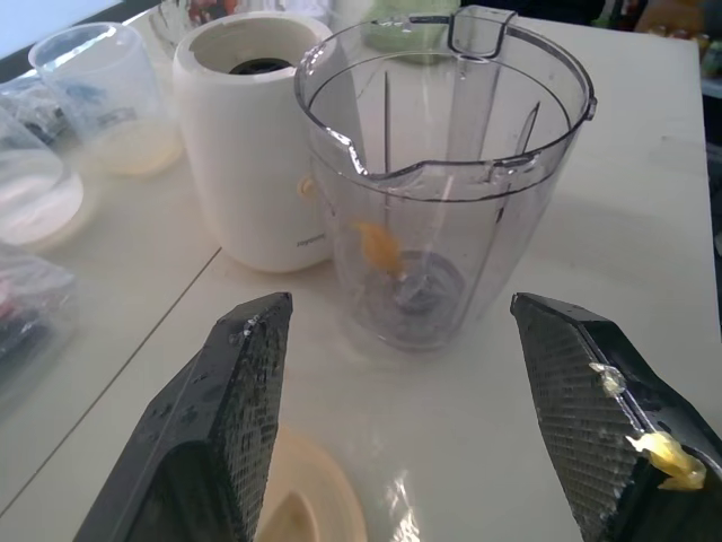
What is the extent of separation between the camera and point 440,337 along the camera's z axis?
30.5 cm

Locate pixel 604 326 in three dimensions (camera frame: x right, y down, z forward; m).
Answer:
(0.041, 0.009, 0.073)

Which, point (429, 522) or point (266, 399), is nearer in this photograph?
point (266, 399)

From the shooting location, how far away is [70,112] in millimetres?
399

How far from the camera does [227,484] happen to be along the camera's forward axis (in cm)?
6.2

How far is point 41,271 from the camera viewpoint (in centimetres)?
32.4

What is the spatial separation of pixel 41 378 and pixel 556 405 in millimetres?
348

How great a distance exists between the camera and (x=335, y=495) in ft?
0.77

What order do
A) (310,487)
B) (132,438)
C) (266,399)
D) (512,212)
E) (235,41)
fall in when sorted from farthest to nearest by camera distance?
(235,41) > (310,487) > (512,212) > (266,399) > (132,438)

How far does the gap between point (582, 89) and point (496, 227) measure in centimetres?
6.7

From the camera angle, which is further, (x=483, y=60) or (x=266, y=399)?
(x=483, y=60)

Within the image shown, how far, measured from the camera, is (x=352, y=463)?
268 mm

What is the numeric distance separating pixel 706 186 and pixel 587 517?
1.566 ft

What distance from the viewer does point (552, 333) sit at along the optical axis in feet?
0.27

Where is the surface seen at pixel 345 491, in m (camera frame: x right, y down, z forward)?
(-0.007, 0.116, 0.236)

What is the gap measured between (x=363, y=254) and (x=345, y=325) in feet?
0.38

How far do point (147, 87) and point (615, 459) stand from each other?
459 mm

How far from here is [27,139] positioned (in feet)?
1.32

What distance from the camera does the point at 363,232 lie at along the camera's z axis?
0.680 ft

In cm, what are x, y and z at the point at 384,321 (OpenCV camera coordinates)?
(1.7, 3.1, 29.2)

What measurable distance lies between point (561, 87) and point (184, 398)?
0.21 m

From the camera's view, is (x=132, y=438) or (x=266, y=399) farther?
(x=266, y=399)

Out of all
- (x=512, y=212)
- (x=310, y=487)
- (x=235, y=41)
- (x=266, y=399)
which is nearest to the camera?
(x=266, y=399)
